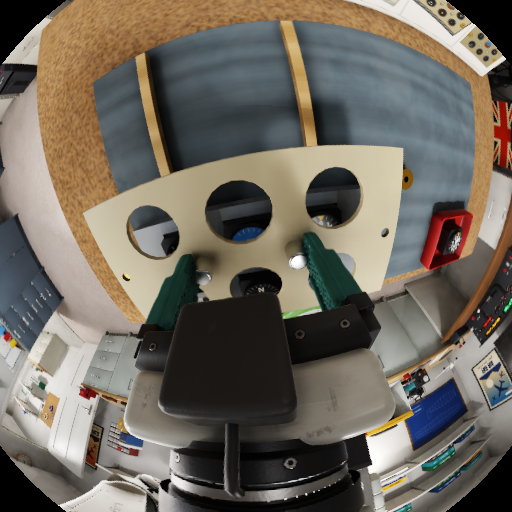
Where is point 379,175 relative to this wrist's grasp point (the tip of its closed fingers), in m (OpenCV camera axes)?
(0.106, -0.066, -0.034)

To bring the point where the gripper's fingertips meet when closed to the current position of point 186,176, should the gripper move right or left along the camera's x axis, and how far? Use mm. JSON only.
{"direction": "left", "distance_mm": 43}

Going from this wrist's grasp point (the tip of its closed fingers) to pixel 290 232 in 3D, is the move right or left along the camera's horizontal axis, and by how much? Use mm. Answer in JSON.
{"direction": "right", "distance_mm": 33}

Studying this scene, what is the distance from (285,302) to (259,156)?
141 mm

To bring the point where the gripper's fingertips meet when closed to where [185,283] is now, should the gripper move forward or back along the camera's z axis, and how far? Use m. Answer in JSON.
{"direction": "back", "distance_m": 0.033}

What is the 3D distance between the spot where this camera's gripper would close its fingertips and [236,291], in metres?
0.12

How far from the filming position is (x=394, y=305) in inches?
56.58

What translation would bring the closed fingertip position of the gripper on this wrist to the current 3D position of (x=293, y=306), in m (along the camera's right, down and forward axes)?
(0.046, 0.053, 0.040)

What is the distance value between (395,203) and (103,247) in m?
0.28

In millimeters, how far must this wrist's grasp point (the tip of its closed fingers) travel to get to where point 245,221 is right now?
52

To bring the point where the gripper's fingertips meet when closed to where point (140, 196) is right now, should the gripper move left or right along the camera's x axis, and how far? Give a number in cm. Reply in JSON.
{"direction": "left", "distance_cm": 8.3}

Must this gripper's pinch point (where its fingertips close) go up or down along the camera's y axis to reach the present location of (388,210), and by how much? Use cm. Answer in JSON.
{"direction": "up", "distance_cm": 4.2}

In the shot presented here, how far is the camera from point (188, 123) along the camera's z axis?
0.16m

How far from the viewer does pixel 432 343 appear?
3.249 ft

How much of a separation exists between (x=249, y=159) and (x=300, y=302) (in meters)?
0.15

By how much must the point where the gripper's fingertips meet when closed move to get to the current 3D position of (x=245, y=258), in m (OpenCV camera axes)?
(-0.003, 0.001, 0.003)

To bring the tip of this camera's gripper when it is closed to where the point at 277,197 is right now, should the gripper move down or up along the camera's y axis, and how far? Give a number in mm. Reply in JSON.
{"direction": "up", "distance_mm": 43}

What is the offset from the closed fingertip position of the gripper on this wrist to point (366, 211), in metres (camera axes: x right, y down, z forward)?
(0.100, -0.039, -0.017)

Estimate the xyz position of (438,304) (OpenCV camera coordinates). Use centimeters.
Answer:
(170.3, 45.3, 117.3)

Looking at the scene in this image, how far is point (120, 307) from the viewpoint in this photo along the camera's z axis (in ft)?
1.06
